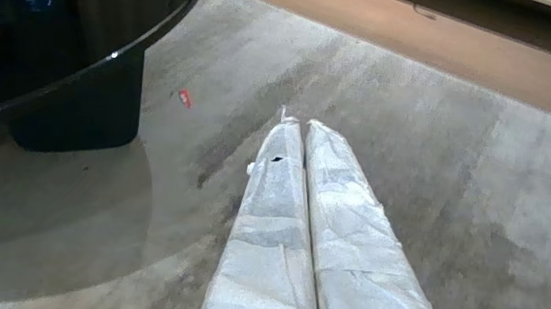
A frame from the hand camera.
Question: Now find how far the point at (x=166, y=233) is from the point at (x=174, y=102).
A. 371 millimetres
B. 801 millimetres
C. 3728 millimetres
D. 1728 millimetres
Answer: A

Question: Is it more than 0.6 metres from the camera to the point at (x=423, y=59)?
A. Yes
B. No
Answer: A

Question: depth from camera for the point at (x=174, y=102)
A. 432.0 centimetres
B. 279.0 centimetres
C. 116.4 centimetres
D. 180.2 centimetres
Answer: C

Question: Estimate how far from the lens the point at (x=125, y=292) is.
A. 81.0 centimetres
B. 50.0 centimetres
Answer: A

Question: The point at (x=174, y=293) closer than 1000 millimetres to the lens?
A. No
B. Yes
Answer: B

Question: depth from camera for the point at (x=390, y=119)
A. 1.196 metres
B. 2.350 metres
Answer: A

